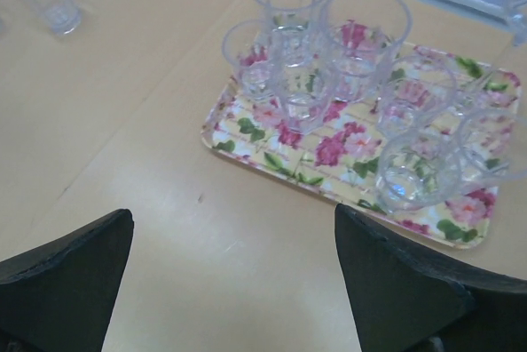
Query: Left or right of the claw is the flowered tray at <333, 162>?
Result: Right
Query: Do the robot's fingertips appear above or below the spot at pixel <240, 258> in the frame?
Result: Above
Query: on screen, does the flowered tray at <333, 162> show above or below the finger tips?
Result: Above
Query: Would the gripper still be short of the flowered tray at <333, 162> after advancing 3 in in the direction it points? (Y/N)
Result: Y
